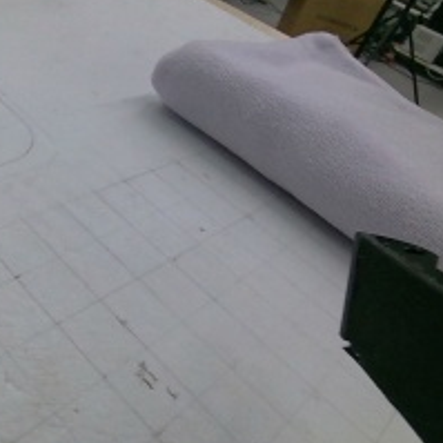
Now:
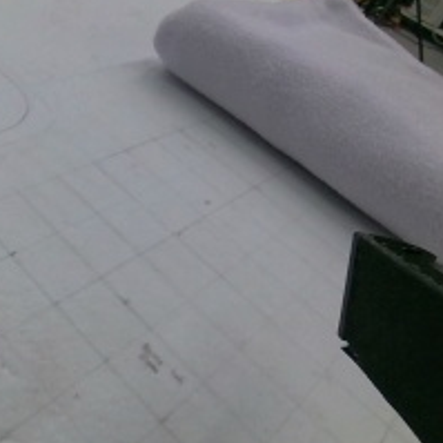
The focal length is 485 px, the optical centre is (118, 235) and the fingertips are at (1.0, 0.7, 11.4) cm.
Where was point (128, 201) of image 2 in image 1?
[126, 228]
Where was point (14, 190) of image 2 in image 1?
[19, 217]
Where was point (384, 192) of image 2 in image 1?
[369, 220]
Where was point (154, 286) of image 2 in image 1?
[150, 307]
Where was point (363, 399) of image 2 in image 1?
[351, 417]
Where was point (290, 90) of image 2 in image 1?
[279, 124]
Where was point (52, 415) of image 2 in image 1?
[53, 427]
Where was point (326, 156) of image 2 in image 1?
[315, 187]
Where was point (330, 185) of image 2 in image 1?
[319, 214]
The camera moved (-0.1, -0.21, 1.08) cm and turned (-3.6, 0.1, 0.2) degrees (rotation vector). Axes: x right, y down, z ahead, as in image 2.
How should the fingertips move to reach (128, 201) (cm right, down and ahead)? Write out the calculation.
In image 1: (126, 228)
Lens distortion: small
With the camera's turn undone = (126, 228) rotated by (3.6, -0.1, -0.2) degrees = (125, 197)
Disparity in y = 197 − 201 = -4 px, too small to triangulate
Depth ≈ 19.5 cm
Right of the camera = (x − centre x) × depth ÷ focal length = (128 − 118) × 19.5 ÷ 485 = 0.4 cm
Down from the camera = (y − centre y) × depth ÷ focal length = (201 − 235) × 19.5 ÷ 485 = -1.4 cm
From the fingertips = (right, down, depth) − fingertips = (0.4, -1.4, 19.5) − (1.0, 0.7, 11.4) = (-0.6, -2.1, 8.1) cm
Between the fingers? no
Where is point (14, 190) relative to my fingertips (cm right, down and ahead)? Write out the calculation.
In image 1: (19, 217)
Lens distortion: small
With the camera's turn undone = (19, 217) rotated by (3.6, -0.1, -0.2) degrees = (18, 187)
Disparity in x = 18 − 14 = 4 px, too small to triangulate
Depth ≈ 18.2 cm
Right of the camera = (x − centre x) × depth ÷ focal length = (14 − 118) × 18.2 ÷ 485 = -3.9 cm
Down from the camera = (y − centre y) × depth ÷ focal length = (190 − 235) × 18.2 ÷ 485 = -1.7 cm
From the fingertips = (right, down, depth) − fingertips = (-3.9, -1.7, 18.2) − (1.0, 0.7, 11.4) = (-4.9, -2.4, 6.8) cm
Between the fingers? no
